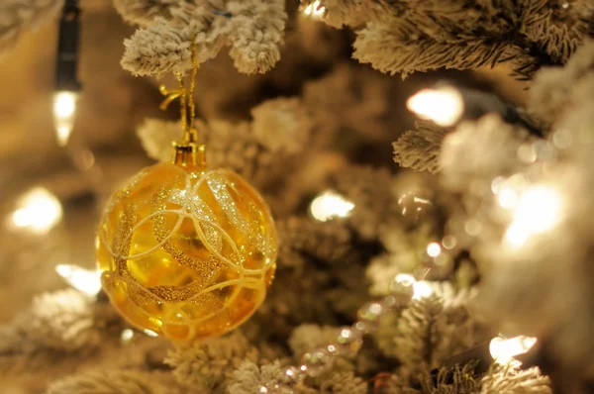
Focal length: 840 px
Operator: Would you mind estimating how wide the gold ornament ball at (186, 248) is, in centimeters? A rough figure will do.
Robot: 8 centimeters
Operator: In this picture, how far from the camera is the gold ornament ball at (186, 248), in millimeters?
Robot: 366 millimeters
